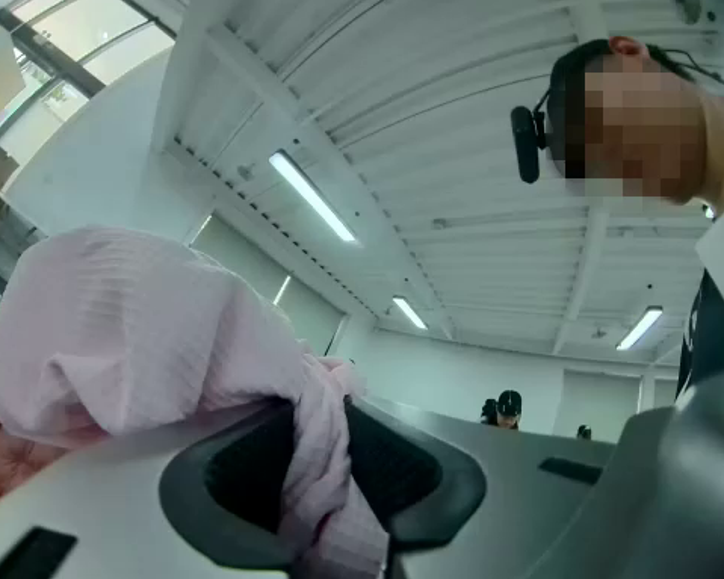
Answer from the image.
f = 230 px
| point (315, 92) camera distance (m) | 1.45 |
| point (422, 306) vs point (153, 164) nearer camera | point (153, 164) |
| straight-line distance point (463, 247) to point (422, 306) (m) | 1.82 |
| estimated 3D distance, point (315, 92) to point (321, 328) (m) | 4.22 |
